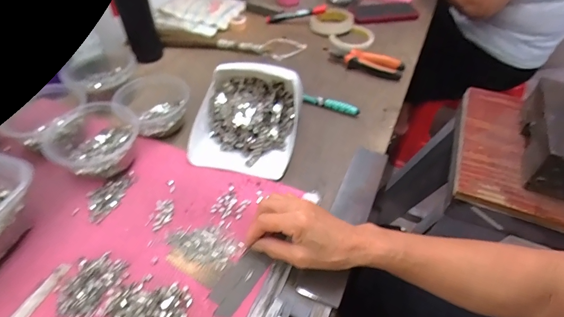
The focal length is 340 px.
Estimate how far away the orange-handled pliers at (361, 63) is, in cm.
69.6
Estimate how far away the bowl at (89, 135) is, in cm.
48.2
